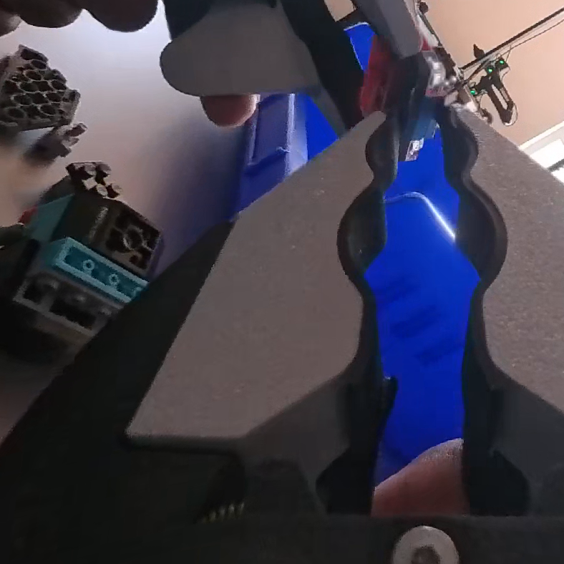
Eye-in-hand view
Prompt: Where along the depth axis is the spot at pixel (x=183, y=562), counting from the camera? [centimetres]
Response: 5.9

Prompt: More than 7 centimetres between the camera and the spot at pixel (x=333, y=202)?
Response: Yes.

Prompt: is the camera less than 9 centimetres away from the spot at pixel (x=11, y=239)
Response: No.

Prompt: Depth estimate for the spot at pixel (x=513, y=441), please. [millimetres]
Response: 72

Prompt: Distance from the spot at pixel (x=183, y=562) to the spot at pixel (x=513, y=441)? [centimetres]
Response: 3.9

